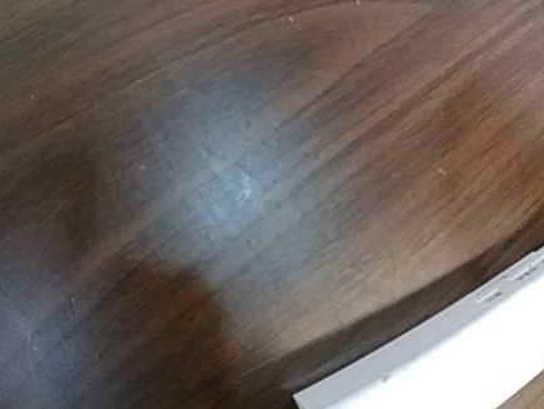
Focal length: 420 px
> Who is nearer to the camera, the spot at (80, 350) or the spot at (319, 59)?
spot at (80, 350)
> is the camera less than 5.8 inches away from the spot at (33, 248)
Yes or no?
Yes.
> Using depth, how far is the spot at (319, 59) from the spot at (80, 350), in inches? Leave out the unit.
4.5
